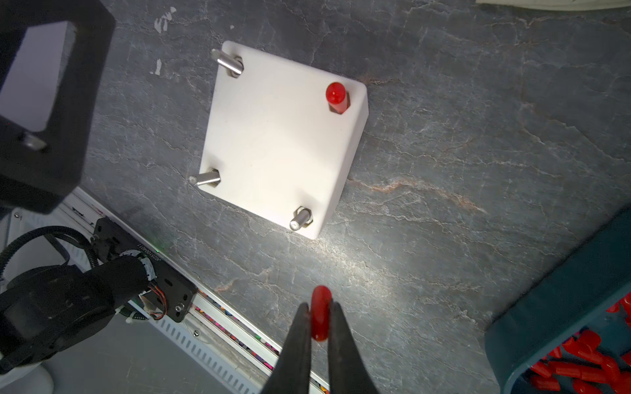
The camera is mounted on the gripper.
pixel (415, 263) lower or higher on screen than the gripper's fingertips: higher
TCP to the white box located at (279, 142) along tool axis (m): 0.094
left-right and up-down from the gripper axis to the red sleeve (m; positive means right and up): [0.001, 0.005]
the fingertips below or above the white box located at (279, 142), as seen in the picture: below
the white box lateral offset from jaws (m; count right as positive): -0.028
